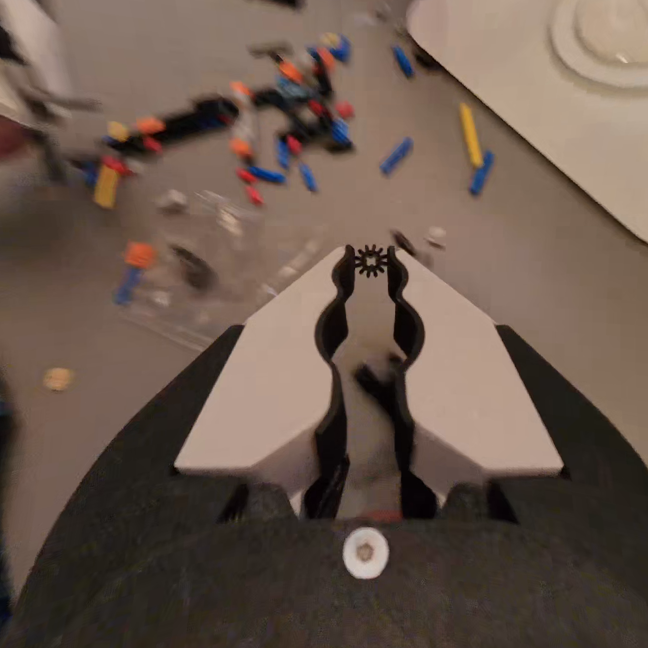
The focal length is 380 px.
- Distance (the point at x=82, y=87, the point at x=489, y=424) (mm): 407
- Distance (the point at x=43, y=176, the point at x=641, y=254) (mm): 398
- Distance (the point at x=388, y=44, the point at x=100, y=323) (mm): 254
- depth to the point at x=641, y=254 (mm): 153
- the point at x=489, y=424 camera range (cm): 6.9
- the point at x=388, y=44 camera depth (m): 0.230
